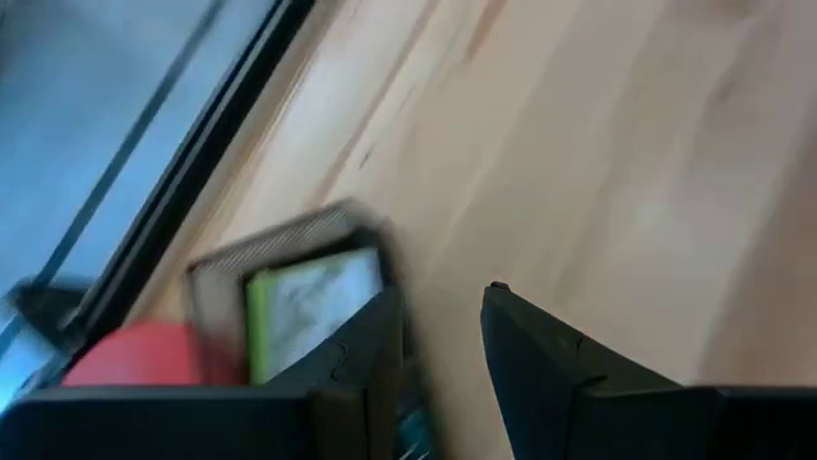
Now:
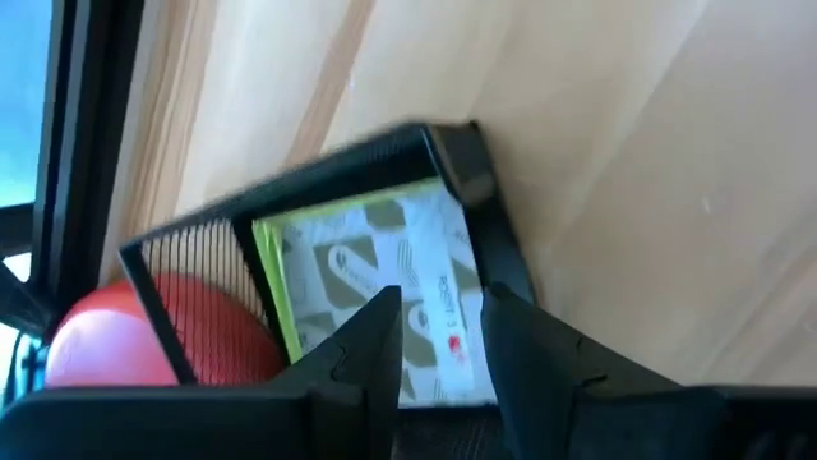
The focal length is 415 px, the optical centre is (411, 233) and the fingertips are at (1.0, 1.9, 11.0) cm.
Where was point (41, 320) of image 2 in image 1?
[67, 352]
